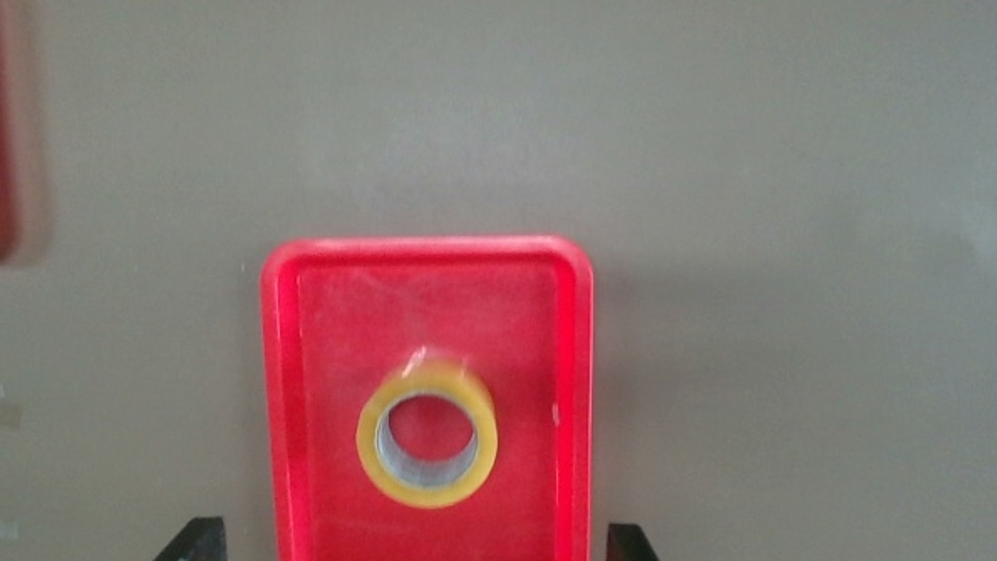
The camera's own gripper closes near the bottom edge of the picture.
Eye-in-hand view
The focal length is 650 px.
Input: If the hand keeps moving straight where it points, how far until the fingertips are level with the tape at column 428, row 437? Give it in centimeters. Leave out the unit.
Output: 39
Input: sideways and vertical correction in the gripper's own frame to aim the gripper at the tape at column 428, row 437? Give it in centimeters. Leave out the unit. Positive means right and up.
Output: -2, -10
